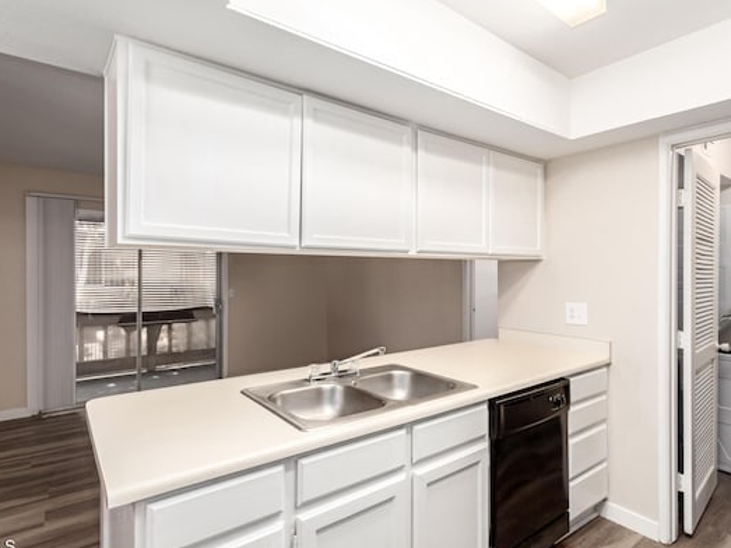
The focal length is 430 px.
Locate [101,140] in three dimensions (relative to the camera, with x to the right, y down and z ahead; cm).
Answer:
(-203, -103, 327)

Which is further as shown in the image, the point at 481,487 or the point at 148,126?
the point at 481,487

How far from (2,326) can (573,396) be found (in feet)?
15.5

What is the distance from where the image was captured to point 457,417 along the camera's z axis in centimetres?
163

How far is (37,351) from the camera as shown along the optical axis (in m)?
4.06

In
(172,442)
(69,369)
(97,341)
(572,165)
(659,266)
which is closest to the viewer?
(172,442)

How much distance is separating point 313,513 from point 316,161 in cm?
122

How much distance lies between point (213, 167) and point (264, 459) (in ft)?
3.11

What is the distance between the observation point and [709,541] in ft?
7.05

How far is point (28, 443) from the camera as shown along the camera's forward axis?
3.39 metres

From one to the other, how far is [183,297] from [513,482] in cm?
458

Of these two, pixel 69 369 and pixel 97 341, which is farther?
pixel 97 341

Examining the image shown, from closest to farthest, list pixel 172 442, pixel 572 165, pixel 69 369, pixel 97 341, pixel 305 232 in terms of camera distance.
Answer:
pixel 172 442, pixel 305 232, pixel 572 165, pixel 69 369, pixel 97 341

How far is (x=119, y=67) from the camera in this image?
1.29m

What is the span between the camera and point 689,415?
7.27ft

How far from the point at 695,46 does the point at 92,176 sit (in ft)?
16.1

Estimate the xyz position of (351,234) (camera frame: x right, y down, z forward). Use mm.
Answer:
(-58, -167, 1787)

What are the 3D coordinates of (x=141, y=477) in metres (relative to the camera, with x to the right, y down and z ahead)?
(-0.52, 0.48, 1.00)

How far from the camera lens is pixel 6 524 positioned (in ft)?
7.56

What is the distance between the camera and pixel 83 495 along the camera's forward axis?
261 cm

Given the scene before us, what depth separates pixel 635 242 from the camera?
2265mm

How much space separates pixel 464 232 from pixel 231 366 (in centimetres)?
393
